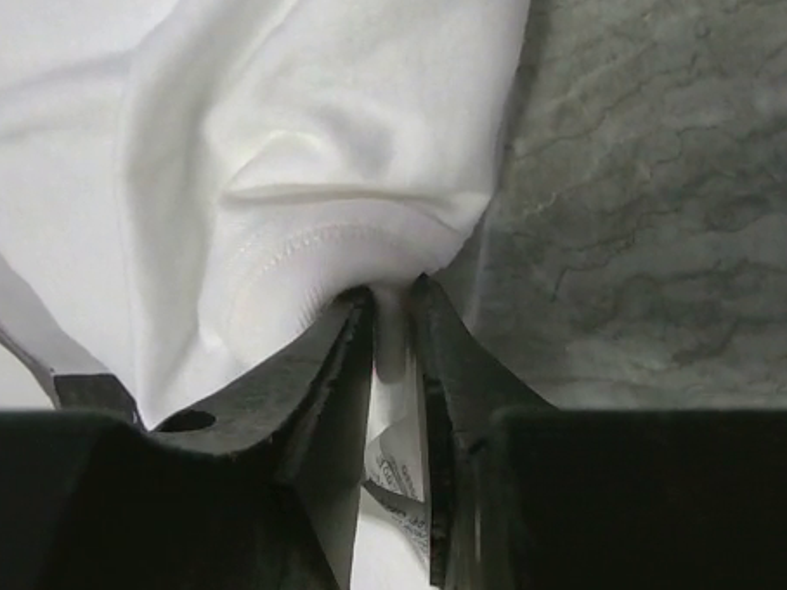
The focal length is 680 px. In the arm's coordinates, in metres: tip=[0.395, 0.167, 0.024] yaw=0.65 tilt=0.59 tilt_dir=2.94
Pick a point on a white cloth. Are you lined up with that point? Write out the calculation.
White cloth: at (205, 37)
Spot straight below the gripper: (396, 293)
Offset right in the image ≈ -0.048 m
Offset up in the image ≈ 0.051 m
Image right, in the arm's axes = (cos(yaw), sin(yaw)) = (cos(0.65), sin(0.65)) = (0.796, 0.605)
Image up, in the arm's axes = (-sin(yaw), cos(yaw)) = (-0.605, 0.796)
Move = offset right × image right + offset up × image up = -0.048 × (0.796, 0.605) + 0.051 × (-0.605, 0.796) = (-0.069, 0.012) m
New position = tip + move = (0.395, 0.167) + (-0.069, 0.012) = (0.326, 0.179) m
Length of the move = √((-0.069)² + 0.012²) = 0.070 m
Lined up (within 0.02 m)? 0.070 ≥ 0.02, so no
